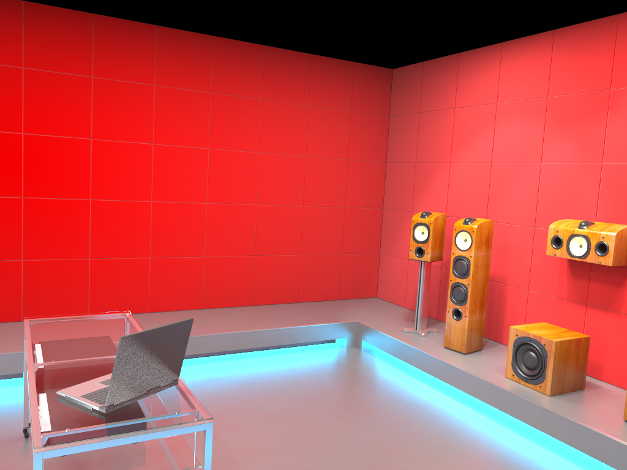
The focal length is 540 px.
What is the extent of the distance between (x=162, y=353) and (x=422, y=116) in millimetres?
4126

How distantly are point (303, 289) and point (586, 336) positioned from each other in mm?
2804

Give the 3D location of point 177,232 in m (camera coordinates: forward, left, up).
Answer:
(4.91, 1.23, 0.02)

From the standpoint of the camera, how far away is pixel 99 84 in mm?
4452

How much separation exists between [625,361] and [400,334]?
168 centimetres

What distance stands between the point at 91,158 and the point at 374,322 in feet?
9.30

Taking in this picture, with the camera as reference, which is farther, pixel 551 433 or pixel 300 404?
pixel 300 404

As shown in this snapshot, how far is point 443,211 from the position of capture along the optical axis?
16.9 ft

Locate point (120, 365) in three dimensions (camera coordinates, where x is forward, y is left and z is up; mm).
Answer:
(1816, 646, -437)

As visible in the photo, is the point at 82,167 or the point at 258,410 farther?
the point at 82,167

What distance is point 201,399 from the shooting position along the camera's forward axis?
3.68 metres

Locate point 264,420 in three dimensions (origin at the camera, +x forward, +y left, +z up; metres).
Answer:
(3.41, 0.31, -1.17)

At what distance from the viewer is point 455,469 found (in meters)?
2.95

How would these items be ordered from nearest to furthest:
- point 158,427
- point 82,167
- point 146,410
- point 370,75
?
point 158,427, point 146,410, point 82,167, point 370,75

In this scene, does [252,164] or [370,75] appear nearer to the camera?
[252,164]

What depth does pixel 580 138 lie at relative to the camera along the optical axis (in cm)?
390

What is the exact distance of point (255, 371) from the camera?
4254mm

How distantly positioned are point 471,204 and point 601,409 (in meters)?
2.07

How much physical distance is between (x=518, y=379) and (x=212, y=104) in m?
3.40

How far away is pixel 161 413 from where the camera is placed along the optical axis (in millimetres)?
1876

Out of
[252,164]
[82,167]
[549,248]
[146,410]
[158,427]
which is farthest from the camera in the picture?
[252,164]

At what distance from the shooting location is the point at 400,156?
5708mm

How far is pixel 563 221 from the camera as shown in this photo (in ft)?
12.6
